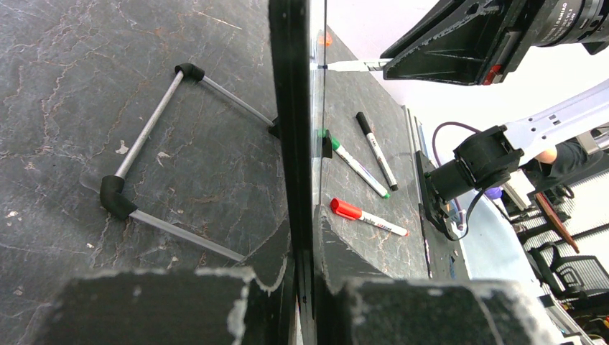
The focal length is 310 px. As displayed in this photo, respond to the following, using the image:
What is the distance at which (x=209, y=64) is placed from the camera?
0.981 feet

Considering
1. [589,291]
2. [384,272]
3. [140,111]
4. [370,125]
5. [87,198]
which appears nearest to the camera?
[87,198]

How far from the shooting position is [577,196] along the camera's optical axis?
129.83 inches

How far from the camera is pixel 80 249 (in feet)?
0.488

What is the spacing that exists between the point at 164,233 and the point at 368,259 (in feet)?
0.682

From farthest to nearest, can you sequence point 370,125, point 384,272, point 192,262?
point 370,125, point 384,272, point 192,262

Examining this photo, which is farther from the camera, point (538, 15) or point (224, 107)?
point (224, 107)

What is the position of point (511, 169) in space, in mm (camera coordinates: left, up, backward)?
(-321, 7, -491)

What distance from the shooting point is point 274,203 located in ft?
0.866

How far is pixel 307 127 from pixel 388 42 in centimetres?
72.6

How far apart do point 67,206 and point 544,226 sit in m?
3.800

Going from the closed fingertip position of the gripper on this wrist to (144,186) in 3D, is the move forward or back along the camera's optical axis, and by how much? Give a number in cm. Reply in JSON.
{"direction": "forward", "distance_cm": 3.9}

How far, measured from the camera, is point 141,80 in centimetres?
22.9

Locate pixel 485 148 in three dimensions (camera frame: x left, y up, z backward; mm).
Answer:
(-281, 41, -494)

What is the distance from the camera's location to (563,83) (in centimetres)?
70.7

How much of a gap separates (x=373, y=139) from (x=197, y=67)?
0.296 meters

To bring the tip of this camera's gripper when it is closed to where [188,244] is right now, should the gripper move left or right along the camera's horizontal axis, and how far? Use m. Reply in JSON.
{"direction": "left", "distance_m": 0.072}

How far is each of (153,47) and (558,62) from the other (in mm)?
814

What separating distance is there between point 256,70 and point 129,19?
0.135 meters

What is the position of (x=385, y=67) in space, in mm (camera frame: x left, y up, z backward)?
(-65, 92, -269)

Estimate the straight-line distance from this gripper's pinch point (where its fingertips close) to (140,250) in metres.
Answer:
0.095

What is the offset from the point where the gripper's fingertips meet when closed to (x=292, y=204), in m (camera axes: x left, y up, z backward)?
(0.002, 0.011, 0.072)

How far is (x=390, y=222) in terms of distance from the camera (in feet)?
1.314

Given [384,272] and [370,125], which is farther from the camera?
[370,125]

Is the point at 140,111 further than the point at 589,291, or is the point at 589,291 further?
the point at 589,291

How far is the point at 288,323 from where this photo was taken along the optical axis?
0.226ft

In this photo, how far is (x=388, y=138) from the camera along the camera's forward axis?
1.880ft
